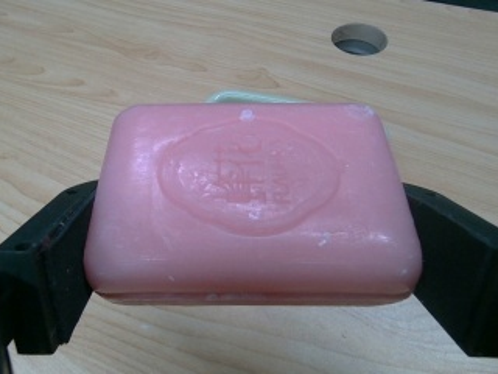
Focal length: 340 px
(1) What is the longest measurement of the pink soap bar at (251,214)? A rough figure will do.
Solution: 7 centimeters.
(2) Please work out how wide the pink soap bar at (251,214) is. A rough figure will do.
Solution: 5 centimeters.
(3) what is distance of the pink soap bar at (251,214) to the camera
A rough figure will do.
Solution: 8 centimeters.
